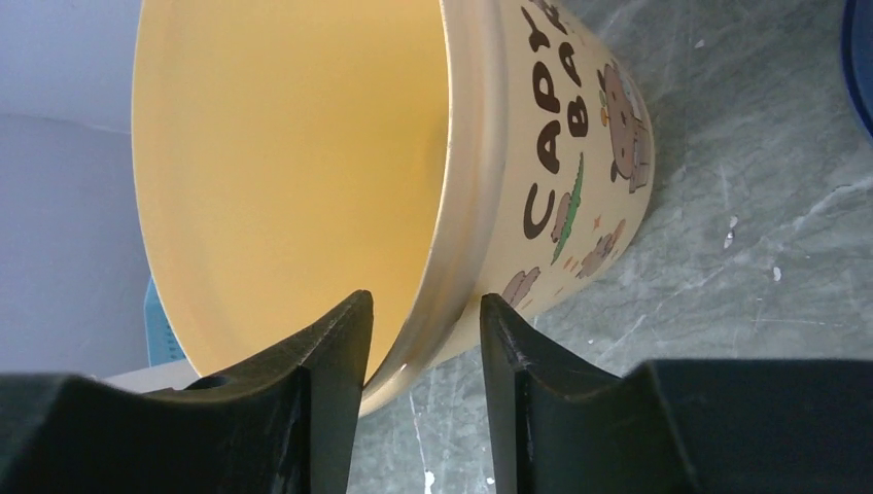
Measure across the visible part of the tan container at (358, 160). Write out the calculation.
Real span ≈ 29.0 cm
Edges: (139, 206), (645, 206)
Span in the image = 645 - 139 = 506 px
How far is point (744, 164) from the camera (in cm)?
27.6
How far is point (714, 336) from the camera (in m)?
0.289
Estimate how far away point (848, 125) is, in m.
0.244
